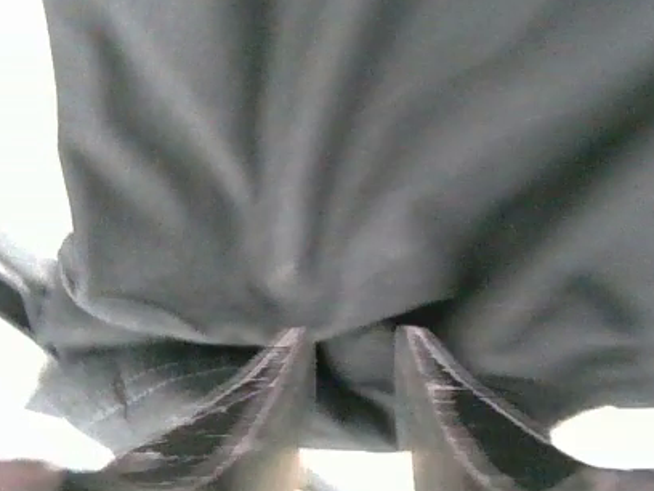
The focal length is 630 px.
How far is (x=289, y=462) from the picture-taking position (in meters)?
0.11

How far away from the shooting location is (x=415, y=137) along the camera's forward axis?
0.614 ft

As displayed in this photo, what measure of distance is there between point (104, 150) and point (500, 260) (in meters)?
0.13

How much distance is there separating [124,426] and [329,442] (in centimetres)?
8.2

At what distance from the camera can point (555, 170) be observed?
0.19 meters

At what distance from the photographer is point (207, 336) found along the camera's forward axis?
23.6cm

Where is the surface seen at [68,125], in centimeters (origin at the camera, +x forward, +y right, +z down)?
(19.9, -7.9, -3.7)

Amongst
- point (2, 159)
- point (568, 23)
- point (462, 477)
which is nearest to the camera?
point (462, 477)

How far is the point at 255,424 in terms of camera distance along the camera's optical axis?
8.8cm

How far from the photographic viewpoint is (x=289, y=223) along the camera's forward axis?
0.21 m

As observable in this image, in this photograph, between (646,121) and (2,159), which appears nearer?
(646,121)

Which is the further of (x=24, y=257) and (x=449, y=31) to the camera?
(x=24, y=257)

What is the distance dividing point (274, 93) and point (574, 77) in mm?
86

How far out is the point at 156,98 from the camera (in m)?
0.19

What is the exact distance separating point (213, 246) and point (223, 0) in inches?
3.25

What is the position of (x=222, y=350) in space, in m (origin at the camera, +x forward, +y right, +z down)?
(0.244, -0.040, 0.040)

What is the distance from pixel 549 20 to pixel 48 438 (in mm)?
259

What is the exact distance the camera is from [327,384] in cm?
24.5

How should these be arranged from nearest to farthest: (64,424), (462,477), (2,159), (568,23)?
(462,477), (568,23), (2,159), (64,424)

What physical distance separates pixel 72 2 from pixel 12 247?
0.09 metres

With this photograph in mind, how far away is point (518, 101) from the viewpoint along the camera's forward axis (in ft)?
0.57

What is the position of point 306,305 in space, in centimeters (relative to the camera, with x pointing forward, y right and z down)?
(22.6, -0.7, 2.2)

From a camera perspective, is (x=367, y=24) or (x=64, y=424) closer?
(x=367, y=24)
